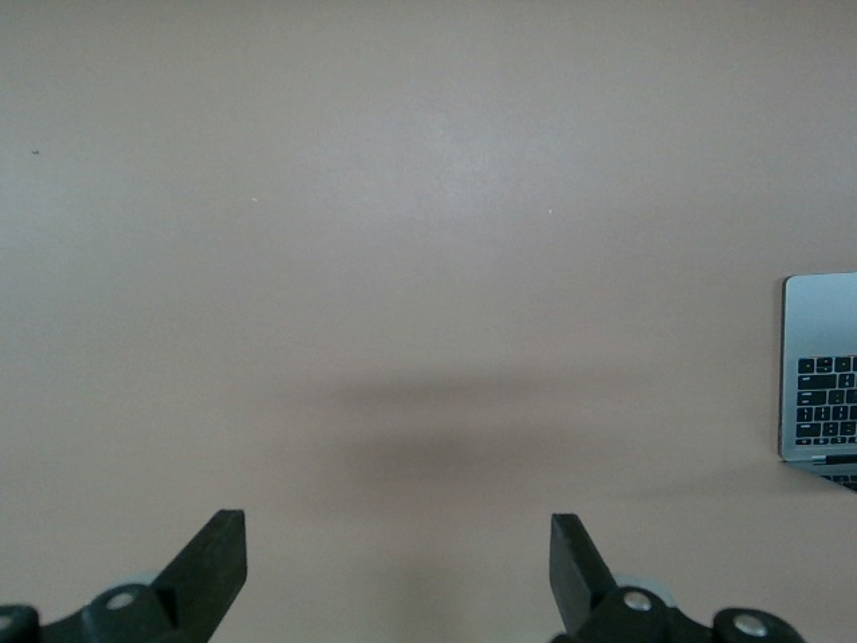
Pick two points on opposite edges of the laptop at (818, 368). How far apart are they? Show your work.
Physical size ≈ 22.5 cm
Endpoints: (818, 275), (818, 474)
Size in pixels = 474 − 275 = 199 px
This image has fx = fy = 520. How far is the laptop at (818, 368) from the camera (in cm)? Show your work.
Distance = focal length × physical size ÷ size in pixels = 520 × 22.5 ÷ 199 = 58.8 cm
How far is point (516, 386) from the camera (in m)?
0.591
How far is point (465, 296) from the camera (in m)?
0.580
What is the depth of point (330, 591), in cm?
63.6
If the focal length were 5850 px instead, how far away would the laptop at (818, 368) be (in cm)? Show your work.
Distance = focal length × physical size ÷ size in pixels = 5850 × 22.5 ÷ 199 = 661.4 cm
